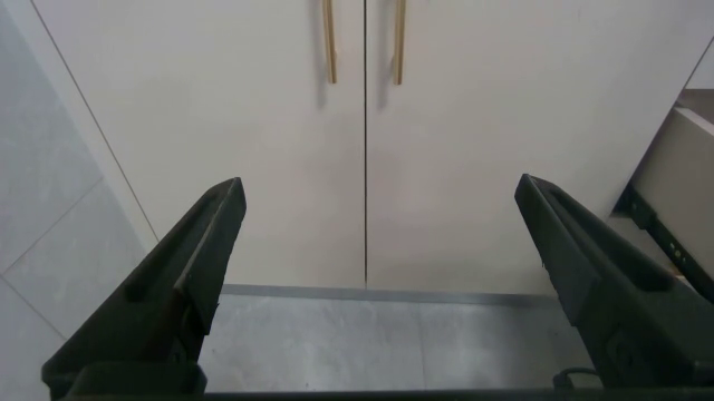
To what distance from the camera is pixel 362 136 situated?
55.4 centimetres

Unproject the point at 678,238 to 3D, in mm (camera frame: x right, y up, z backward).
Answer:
(450, -48, -504)

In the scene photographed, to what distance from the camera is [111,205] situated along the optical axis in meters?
0.645

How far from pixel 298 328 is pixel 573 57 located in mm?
747

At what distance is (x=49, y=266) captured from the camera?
20.90 inches

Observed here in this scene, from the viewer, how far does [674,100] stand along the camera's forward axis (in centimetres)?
48.8

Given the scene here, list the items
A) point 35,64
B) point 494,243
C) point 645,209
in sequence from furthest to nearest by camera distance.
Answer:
point 494,243
point 645,209
point 35,64

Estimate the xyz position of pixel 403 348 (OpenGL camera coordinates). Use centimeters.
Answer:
(10.7, -32.3, -82.4)

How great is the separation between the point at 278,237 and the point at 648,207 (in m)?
0.622

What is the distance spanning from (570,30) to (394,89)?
0.733 ft

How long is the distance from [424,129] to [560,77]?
18.8 cm

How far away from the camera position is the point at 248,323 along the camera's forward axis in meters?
0.872

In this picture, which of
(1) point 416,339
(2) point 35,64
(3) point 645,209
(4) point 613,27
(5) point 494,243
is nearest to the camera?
(4) point 613,27

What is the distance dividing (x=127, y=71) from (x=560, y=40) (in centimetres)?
57.1

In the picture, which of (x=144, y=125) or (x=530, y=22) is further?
(x=144, y=125)

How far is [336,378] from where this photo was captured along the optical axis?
2.583 feet

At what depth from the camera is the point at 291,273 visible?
779 millimetres

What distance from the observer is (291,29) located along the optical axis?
1.498ft

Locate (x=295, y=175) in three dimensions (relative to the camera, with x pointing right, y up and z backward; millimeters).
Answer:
(-101, 49, -607)

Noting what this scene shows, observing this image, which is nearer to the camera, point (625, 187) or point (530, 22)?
point (530, 22)

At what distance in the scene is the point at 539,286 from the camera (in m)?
0.763

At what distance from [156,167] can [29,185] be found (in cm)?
16.4
